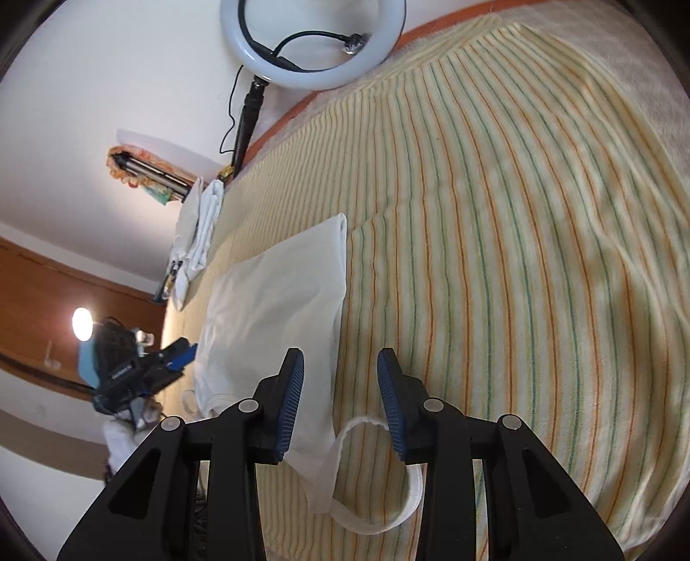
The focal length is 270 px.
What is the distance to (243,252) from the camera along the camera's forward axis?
310mm

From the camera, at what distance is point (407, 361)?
0.405 ft

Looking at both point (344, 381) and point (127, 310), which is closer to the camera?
point (344, 381)

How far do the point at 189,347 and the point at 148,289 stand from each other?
1.767 meters

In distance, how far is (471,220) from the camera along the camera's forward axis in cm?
11.8

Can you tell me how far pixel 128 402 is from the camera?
9.27 inches

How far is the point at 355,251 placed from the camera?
0.559 ft

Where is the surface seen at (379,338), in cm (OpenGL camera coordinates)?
(2.1, -2.8, -13.9)

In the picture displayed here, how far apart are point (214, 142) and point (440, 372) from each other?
606 millimetres

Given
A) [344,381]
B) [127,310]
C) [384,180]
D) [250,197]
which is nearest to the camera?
[344,381]

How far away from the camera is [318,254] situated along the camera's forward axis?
7.35 inches

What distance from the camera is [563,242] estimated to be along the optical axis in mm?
83

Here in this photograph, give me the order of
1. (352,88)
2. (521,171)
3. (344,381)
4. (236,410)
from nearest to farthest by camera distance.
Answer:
(236,410)
(521,171)
(344,381)
(352,88)

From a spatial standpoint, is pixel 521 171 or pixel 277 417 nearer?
pixel 277 417

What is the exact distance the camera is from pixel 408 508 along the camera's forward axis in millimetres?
94

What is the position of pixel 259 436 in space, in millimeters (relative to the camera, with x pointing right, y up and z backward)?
(-24, -45, -66)

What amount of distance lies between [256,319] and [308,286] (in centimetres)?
6.9

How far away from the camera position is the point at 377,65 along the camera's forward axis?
0.233 meters

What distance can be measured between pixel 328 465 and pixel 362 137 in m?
0.244

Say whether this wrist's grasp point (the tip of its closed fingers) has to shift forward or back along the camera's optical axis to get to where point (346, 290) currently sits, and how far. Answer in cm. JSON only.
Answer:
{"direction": "forward", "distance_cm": 3.8}

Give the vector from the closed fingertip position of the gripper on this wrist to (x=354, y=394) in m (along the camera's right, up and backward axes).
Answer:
(0.007, -0.025, -0.011)

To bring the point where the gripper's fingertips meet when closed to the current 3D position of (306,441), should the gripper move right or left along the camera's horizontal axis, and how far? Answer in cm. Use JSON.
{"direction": "left", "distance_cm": 2.3}

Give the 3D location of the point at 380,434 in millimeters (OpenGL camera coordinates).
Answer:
(20, -76, -120)

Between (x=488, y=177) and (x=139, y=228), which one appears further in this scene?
(x=139, y=228)

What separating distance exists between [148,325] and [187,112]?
1.623 meters

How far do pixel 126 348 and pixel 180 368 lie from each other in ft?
0.292

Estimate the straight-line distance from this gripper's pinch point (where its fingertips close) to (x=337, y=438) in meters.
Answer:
0.050
